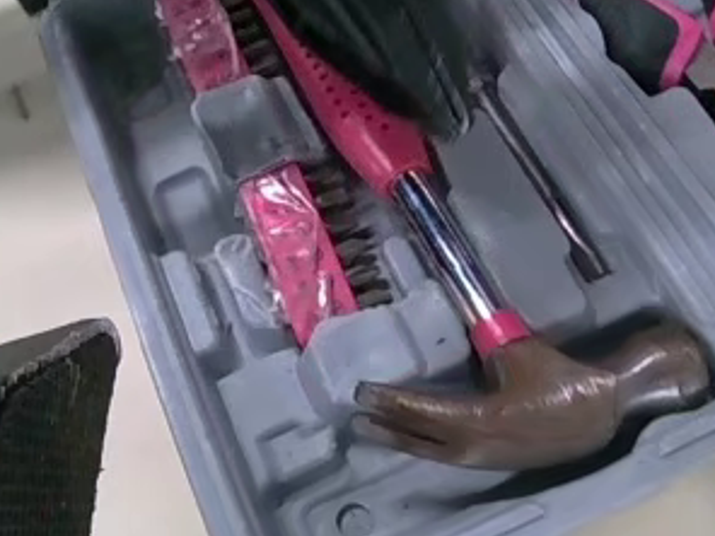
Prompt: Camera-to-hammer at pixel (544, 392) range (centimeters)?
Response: Around 19.7 centimetres.

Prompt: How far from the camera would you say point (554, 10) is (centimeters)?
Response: Around 25.1 centimetres.

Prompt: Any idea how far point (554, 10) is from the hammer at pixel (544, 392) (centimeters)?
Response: Around 11.0 centimetres.

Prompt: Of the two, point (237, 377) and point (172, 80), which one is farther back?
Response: Point (172, 80).

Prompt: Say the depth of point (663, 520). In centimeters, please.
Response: Around 19.4 centimetres.

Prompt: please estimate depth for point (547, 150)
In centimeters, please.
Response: Around 23.2 centimetres.

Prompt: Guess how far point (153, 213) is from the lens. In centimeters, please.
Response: Around 24.8 centimetres.

